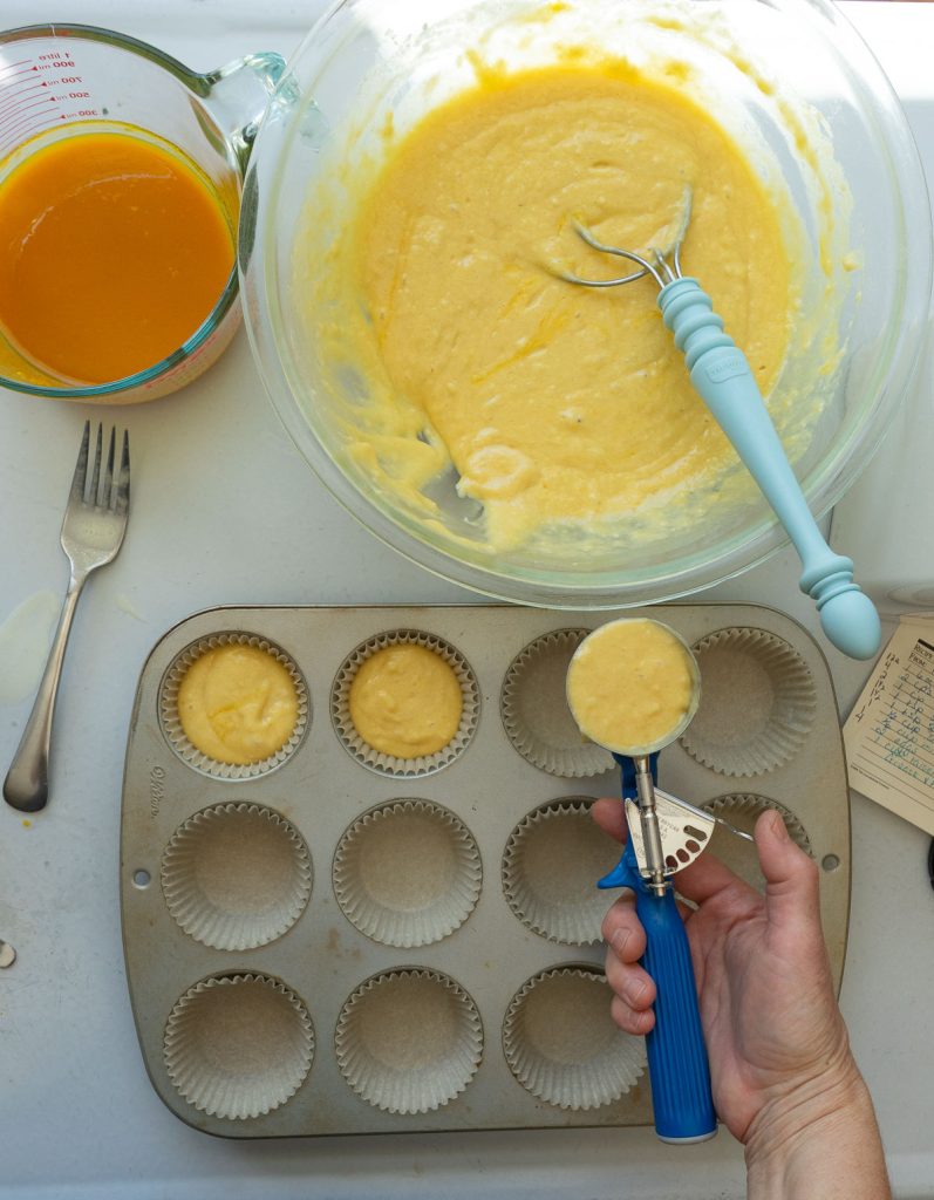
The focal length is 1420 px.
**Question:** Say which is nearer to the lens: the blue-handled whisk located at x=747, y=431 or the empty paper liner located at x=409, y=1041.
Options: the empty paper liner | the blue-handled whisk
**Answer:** the blue-handled whisk

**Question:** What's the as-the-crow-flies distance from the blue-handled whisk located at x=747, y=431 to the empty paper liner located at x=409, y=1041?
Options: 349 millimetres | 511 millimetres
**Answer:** 349 millimetres

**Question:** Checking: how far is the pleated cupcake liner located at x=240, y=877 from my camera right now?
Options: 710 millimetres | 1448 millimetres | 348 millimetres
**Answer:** 710 millimetres

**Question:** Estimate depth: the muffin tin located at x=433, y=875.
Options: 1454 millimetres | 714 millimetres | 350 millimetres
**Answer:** 714 millimetres

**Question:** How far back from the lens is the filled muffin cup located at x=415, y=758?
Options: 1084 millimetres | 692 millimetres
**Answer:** 692 millimetres

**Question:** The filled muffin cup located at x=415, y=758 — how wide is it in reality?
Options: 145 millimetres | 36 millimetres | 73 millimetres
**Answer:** 73 millimetres

